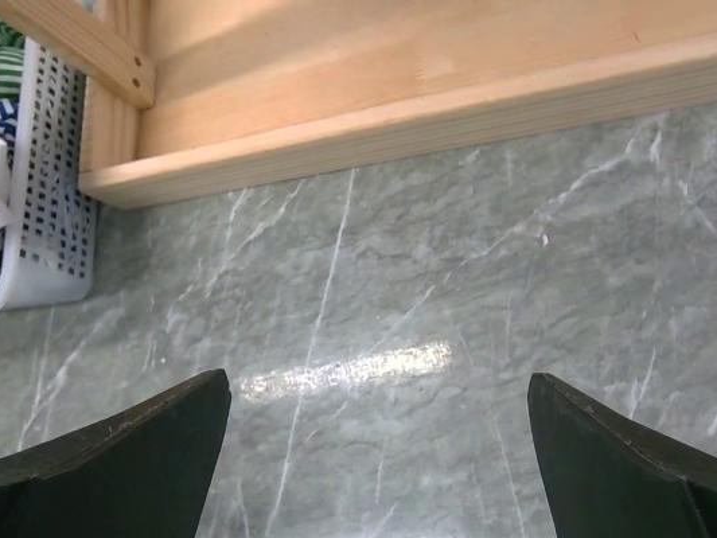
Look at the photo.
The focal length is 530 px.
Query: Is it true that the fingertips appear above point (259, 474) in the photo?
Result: Yes.
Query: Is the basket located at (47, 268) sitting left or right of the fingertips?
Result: Left.
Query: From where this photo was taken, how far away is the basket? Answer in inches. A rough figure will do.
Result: Around 17 inches.
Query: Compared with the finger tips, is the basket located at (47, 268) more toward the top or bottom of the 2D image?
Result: Top.
